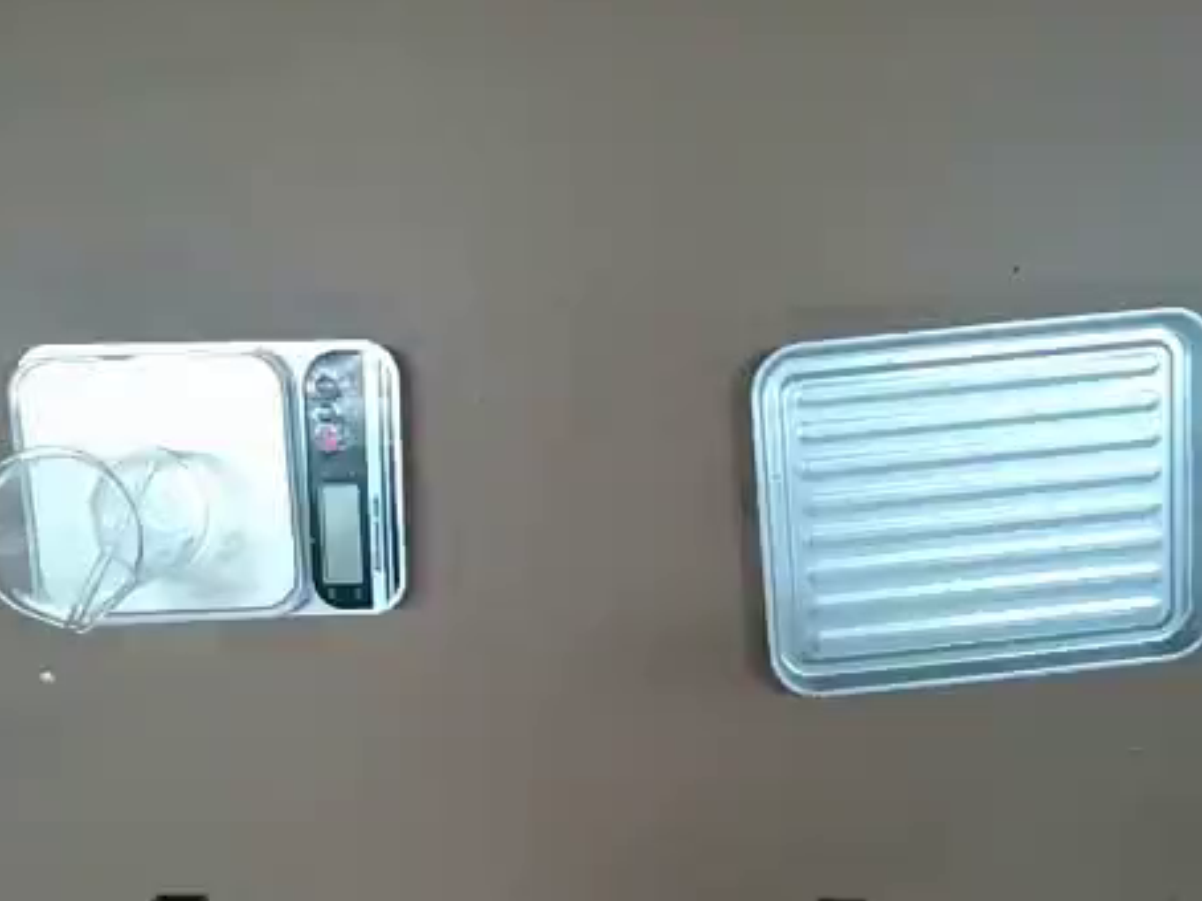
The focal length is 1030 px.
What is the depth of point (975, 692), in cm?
59.9
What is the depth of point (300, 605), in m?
0.573
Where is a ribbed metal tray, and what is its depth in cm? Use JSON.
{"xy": [988, 499], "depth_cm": 57.9}
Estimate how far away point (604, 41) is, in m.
0.538
